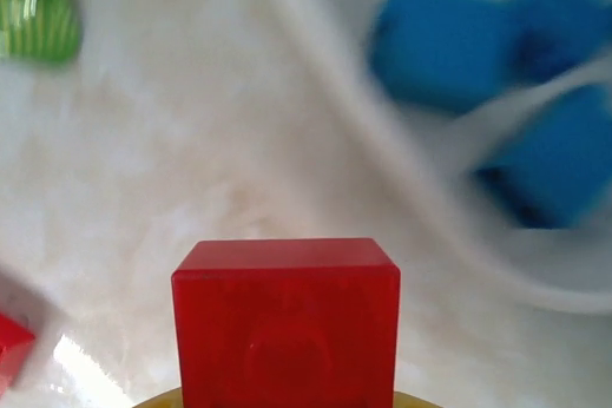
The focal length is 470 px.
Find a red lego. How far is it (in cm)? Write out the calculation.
Location: (285, 323)
Edge pixels: (182, 379), (393, 379)
Size in pixels = 393 - 182 = 211 px
True size: about 3.0 cm
Depth = focal length * true size / size in pixels = 470 * 3.0 / 211 = 6.7 cm
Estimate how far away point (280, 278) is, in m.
0.063
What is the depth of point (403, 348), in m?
0.189
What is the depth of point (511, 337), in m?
0.188
